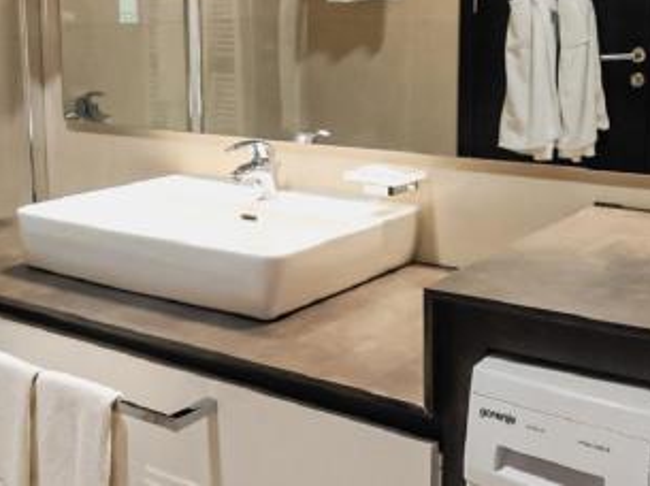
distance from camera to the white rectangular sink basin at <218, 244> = 70.1 in
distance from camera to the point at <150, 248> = 71.1 in
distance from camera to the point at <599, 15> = 74.9 in
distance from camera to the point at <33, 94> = 98.8 in
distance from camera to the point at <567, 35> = 75.9 in
